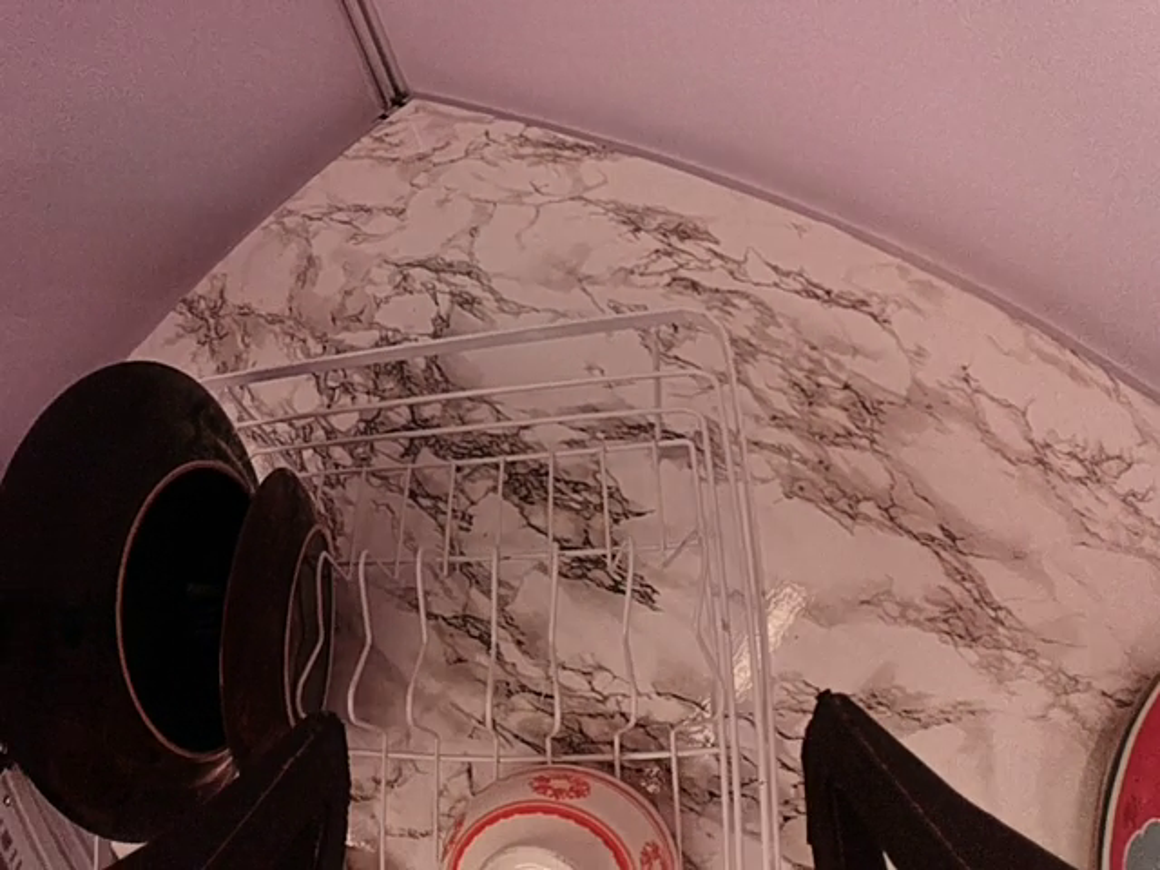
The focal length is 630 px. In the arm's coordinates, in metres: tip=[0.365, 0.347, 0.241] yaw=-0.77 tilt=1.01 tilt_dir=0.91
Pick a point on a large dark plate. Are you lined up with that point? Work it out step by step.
Large dark plate: at (127, 488)
Where the gripper would land if it went straight down: (641, 762)
Gap right in the picture ≈ -0.173 m
Gap up in the picture ≈ 0.080 m
Picture right, in the arm's axes = (cos(yaw), sin(yaw)) = (cos(-0.77), sin(-0.77)) = (0.718, -0.696)
Picture up, in the arm's axes = (-sin(yaw), cos(yaw)) = (0.696, 0.718)
Move = gap right × picture right + gap up × picture up = -0.173 × (0.718, -0.696) + 0.080 × (0.696, 0.718) = (-0.069, 0.178) m
New position = tip + move = (0.365, 0.347) + (-0.069, 0.178) = (0.296, 0.525) m
Distance to move = √((-0.069)² + 0.178²) = 0.191 m
Lined up (within 0.02 m)? 0.191 ≥ 0.02, so no
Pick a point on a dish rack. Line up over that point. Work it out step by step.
Dish rack: at (530, 488)
Where the gripper would land if it went straight down: (641, 762)
Gap right in the picture ≈ -0.060 m
Gap up in the picture ≈ 0.164 m
Picture right, in the arm's axes = (cos(yaw), sin(yaw)) = (cos(-0.77), sin(-0.77)) = (0.718, -0.696)
Picture up, in the arm's axes = (-sin(yaw), cos(yaw)) = (0.696, 0.718)
Move = gap right × picture right + gap up × picture up = -0.060 × (0.718, -0.696) + 0.164 × (0.696, 0.718) = (0.071, 0.160) m
New position = tip + move = (0.365, 0.347) + (0.071, 0.160) = (0.436, 0.507) m
Distance to move = √(0.071² + 0.160²) = 0.175 m
Already lined up (within 0.02 m)? 0.175 ≥ 0.02, so no
